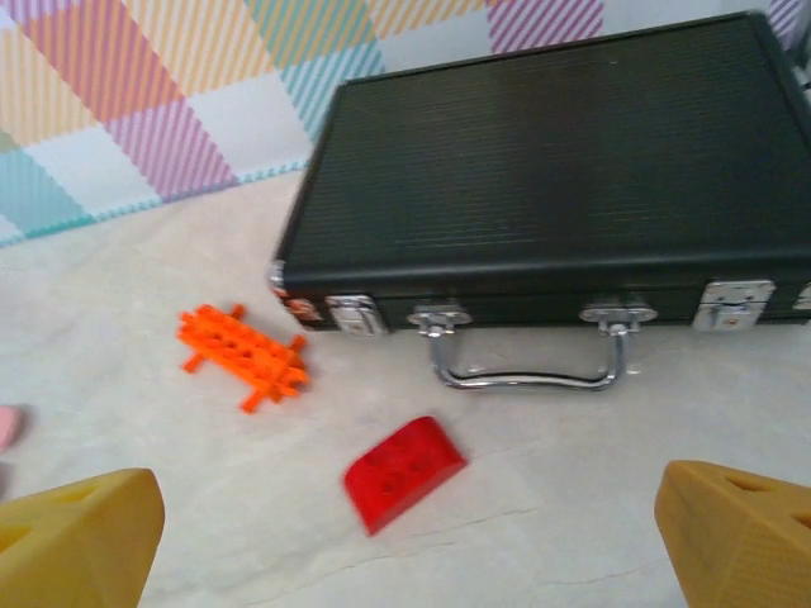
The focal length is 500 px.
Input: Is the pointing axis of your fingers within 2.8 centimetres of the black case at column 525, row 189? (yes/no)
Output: no
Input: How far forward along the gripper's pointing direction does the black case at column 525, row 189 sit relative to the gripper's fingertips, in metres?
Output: roughly 0.208 metres
